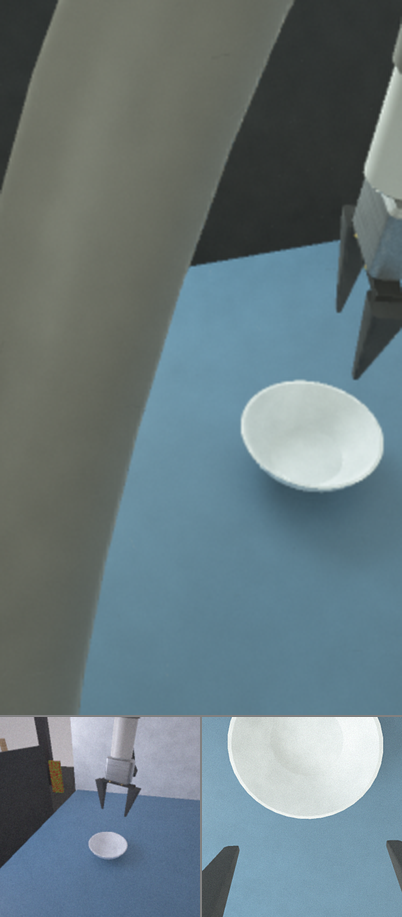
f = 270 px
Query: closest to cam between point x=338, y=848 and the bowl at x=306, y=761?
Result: The bowl at x=306, y=761
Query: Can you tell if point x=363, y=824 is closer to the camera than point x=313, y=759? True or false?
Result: False
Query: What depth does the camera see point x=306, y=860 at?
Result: About 0.333 metres
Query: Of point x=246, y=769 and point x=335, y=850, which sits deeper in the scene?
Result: Point x=335, y=850
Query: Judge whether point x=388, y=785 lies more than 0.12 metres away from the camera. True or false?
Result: True
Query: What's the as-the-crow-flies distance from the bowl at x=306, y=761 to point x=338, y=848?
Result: About 0.118 metres
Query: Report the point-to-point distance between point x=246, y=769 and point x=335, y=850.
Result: About 0.148 metres
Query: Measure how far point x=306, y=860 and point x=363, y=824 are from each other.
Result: About 0.087 metres
